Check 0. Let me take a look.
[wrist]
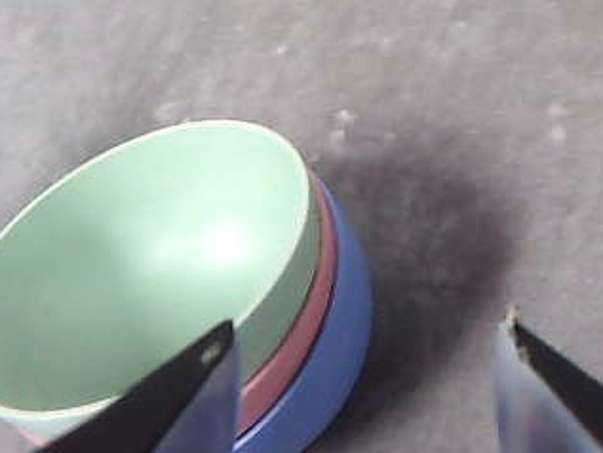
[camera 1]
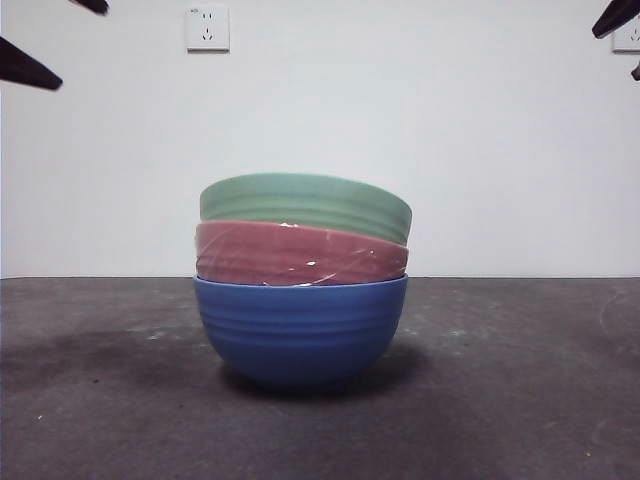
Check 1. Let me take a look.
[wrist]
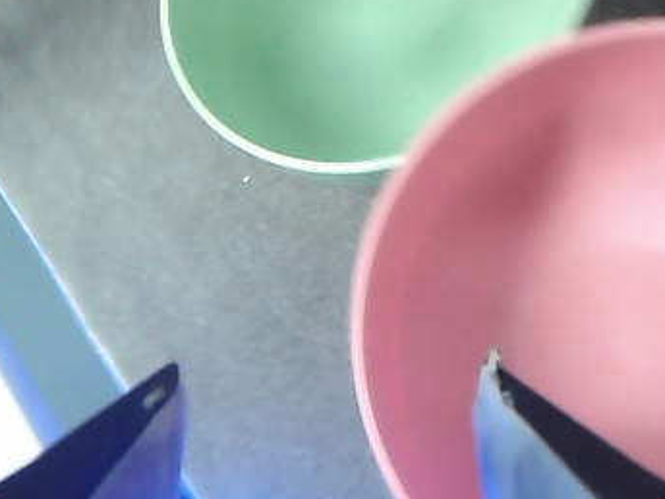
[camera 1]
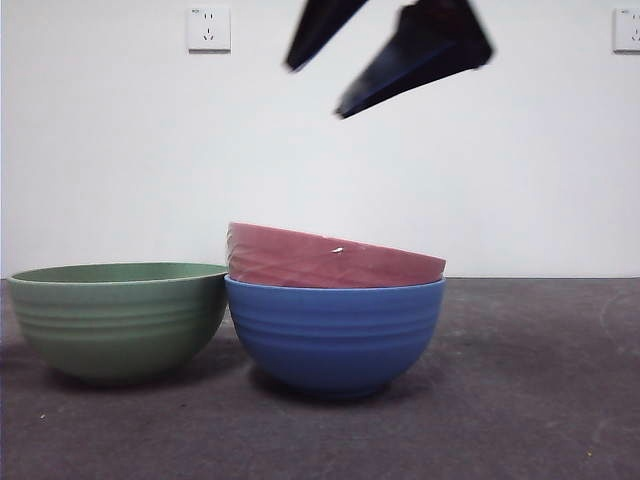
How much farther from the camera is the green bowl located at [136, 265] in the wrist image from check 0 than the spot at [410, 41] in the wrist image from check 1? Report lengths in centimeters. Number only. 7
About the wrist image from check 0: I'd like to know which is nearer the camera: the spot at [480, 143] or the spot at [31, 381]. spot at [31, 381]
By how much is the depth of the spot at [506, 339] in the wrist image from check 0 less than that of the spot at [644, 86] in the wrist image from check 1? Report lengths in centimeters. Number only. 12
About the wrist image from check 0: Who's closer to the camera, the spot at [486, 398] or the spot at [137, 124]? spot at [486, 398]
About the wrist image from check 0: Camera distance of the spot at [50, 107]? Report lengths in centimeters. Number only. 65
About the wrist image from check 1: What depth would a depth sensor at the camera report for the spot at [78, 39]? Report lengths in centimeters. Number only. 40
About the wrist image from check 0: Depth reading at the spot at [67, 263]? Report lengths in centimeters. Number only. 39
